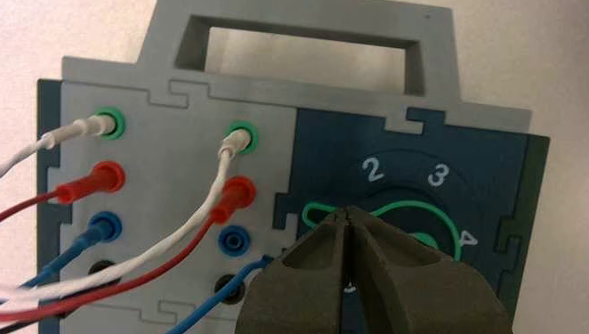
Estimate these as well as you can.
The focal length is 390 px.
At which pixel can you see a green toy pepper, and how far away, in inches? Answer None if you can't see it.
None
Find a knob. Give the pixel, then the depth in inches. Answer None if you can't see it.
[408, 215], 6 inches
